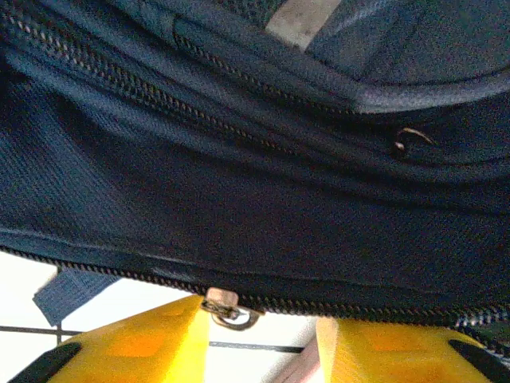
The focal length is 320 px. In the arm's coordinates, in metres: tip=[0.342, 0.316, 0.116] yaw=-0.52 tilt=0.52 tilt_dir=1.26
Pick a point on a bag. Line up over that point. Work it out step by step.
Bag: at (192, 147)
Going straight down, the gripper lands at: (261, 311)
Offset right in the picture ≈ -0.024 m
Offset up in the picture ≈ 0.052 m
Picture right, in the arm's axes = (cos(yaw), sin(yaw)) = (cos(-0.52), sin(-0.52)) = (0.868, -0.497)
Picture up, in the arm's axes = (-sin(yaw), cos(yaw)) = (0.497, 0.868)
Move = offset right · picture right + offset up · picture up = -0.024 · (0.868, -0.497) + 0.052 · (0.497, 0.868) = (0.005, 0.057) m
Target = tip + move = (0.342, 0.316) + (0.005, 0.057) = (0.347, 0.373) m
Length of the move = √(0.005² + 0.057²) = 0.057 m
Already lined up (within 0.02 m)? 0.057 ≥ 0.02, so no
